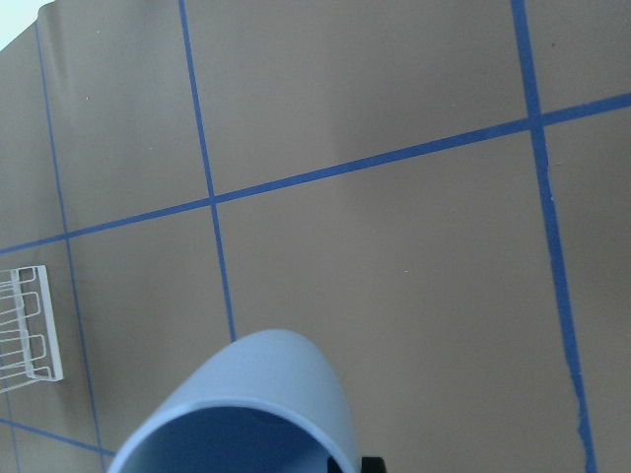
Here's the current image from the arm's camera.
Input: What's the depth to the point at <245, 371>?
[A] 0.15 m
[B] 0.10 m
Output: [A] 0.15 m
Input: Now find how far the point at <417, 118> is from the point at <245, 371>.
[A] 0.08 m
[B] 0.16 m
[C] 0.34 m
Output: [C] 0.34 m
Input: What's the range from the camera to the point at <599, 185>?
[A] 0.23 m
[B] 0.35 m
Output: [B] 0.35 m
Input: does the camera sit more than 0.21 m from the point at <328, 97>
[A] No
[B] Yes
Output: [B] Yes
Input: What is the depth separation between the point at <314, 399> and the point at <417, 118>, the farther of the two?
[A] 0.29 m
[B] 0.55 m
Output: [A] 0.29 m
